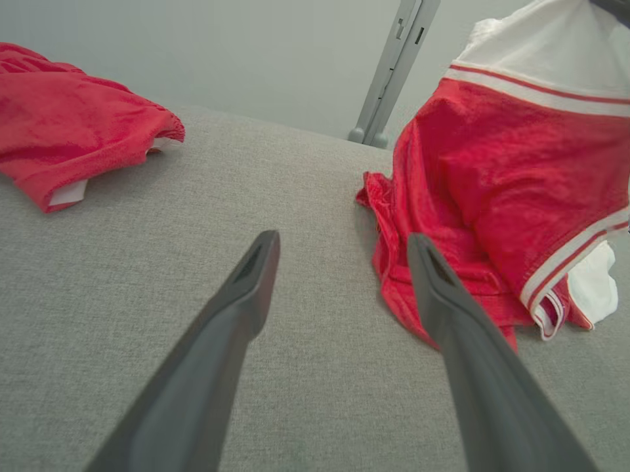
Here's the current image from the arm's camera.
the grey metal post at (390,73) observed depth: 745 millimeters.
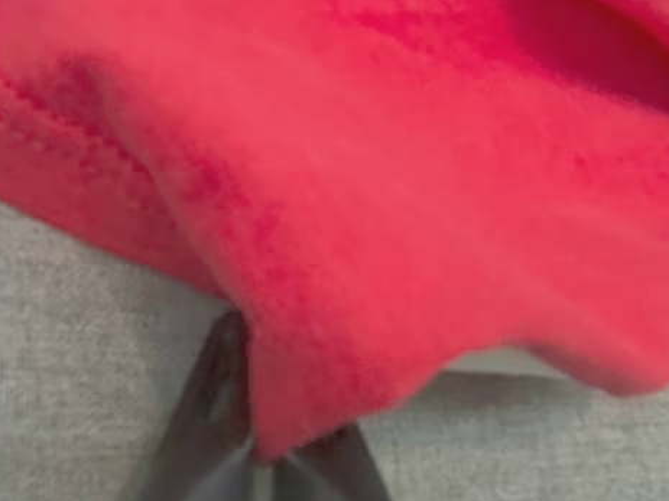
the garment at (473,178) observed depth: 121 millimeters.
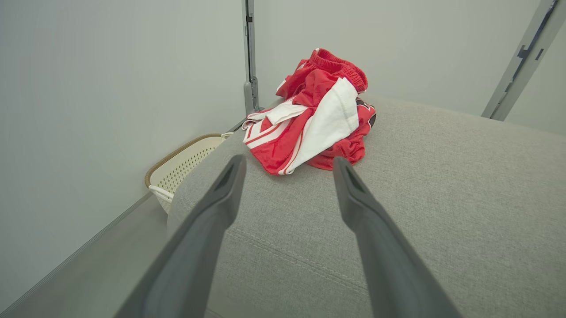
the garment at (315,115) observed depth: 277 millimeters.
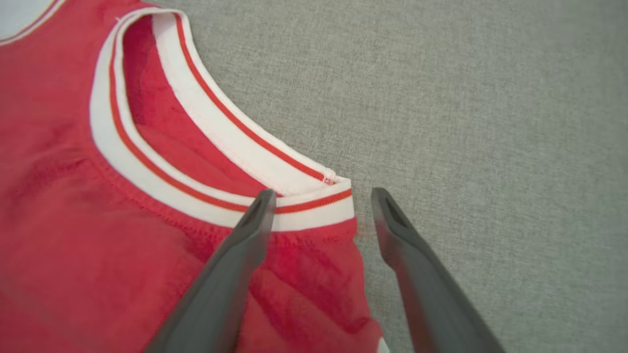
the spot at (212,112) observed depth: 131 millimeters.
